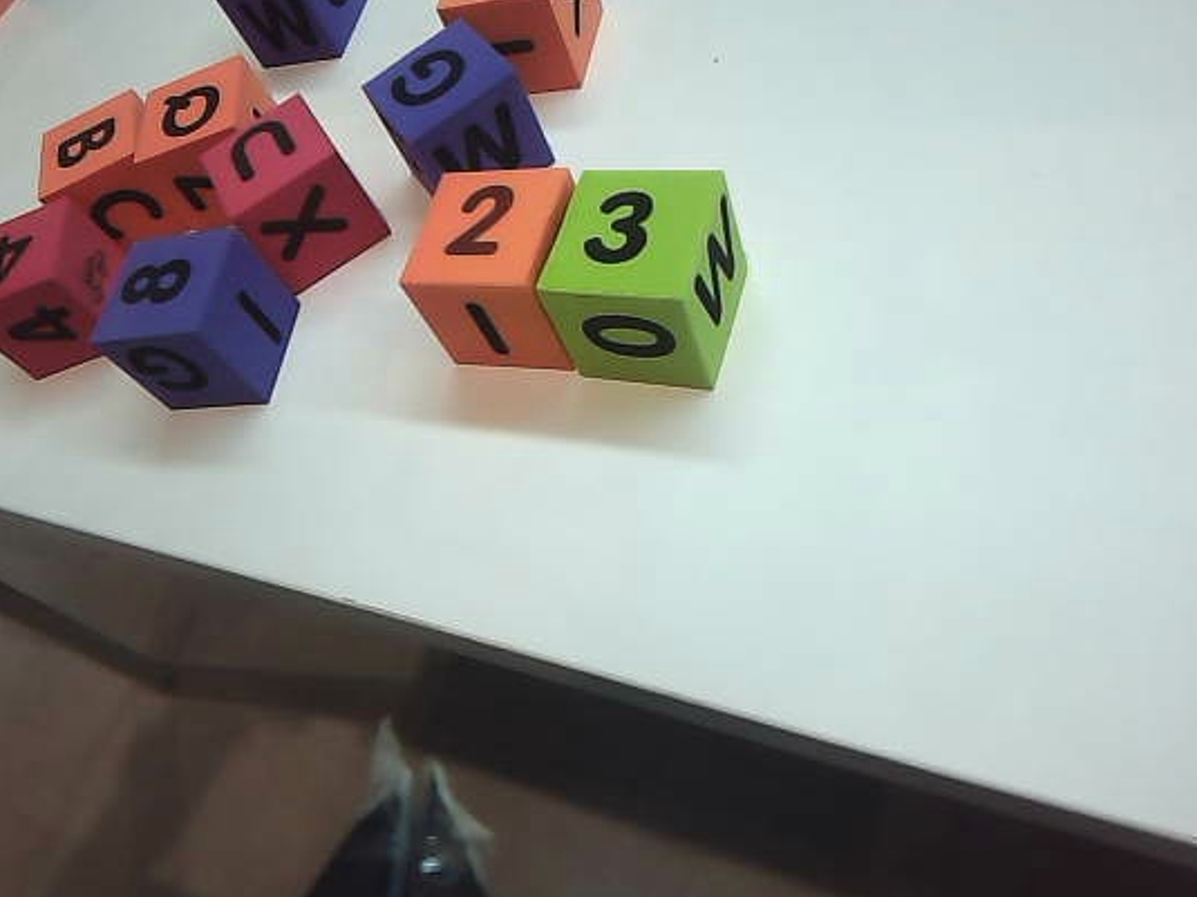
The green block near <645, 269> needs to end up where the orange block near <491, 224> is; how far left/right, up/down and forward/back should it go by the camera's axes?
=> left by 4.8 centimetres / up by 2.0 centimetres / forward by 3.4 centimetres
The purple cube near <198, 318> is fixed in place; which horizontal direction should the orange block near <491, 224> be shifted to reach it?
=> left
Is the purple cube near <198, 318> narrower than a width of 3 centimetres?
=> no
